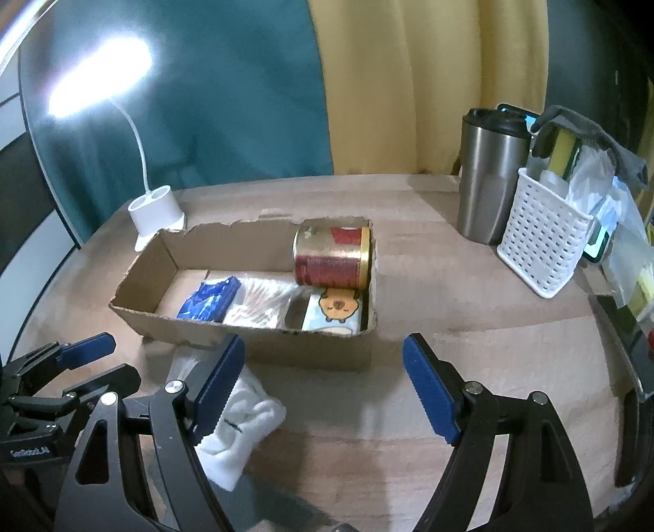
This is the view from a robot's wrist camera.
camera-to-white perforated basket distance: 184 mm
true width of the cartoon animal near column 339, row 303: 33 mm
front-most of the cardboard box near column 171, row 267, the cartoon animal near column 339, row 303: the cartoon animal
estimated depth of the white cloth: 142 mm
